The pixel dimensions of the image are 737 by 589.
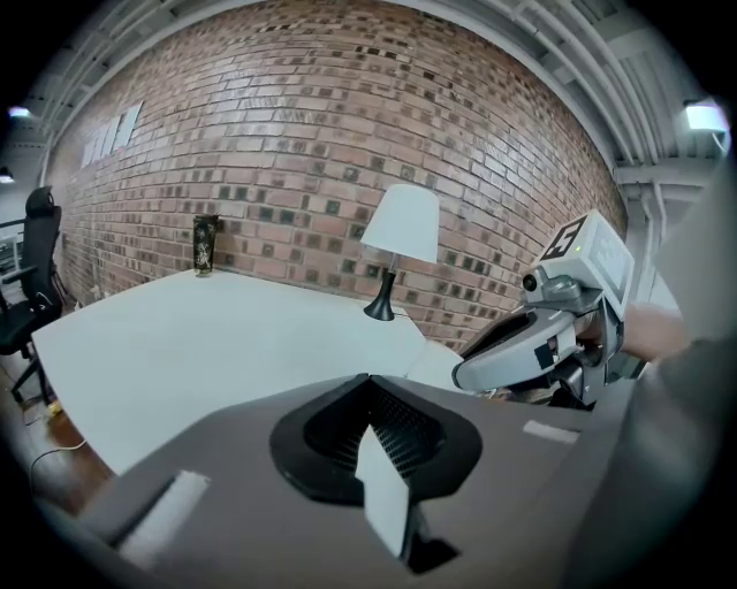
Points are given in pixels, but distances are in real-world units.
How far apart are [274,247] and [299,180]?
0.25m

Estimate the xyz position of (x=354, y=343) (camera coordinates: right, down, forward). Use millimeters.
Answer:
(-30, 110, 361)

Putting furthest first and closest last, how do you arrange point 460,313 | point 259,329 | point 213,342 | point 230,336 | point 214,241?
point 460,313 → point 214,241 → point 259,329 → point 230,336 → point 213,342

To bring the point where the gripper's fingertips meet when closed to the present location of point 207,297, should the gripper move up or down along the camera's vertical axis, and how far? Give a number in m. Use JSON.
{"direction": "up", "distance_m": 0.040}

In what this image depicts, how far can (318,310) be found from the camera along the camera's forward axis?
1.552 feet

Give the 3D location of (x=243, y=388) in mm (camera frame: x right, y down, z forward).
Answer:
(-163, 126, 181)

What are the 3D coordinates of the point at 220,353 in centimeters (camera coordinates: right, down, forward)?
(-23.3, 9.8, 21.8)

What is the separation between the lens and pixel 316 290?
0.61 m

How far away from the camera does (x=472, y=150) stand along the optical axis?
1.675ft

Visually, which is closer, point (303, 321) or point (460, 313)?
point (303, 321)

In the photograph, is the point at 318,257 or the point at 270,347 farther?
the point at 318,257

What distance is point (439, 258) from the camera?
62.2 centimetres

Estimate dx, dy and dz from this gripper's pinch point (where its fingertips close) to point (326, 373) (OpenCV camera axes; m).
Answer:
(-0.074, 0.077, 0.149)

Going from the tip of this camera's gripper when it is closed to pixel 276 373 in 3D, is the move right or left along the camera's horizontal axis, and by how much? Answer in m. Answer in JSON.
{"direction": "left", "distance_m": 0.143}

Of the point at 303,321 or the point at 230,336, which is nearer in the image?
the point at 230,336

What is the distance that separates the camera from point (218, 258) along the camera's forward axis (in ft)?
1.78

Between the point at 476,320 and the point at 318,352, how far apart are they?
72.4 cm

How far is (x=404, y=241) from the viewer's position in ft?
1.27

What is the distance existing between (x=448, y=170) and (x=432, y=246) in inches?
14.92

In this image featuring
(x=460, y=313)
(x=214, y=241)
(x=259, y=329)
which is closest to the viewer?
(x=259, y=329)

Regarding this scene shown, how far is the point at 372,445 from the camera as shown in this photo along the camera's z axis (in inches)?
6.26

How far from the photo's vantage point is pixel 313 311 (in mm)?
458

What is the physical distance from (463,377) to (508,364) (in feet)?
0.12

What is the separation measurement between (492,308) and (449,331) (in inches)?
9.54

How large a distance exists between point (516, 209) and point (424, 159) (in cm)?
48.0

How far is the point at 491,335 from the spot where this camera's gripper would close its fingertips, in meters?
0.13

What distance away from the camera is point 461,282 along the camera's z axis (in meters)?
0.66
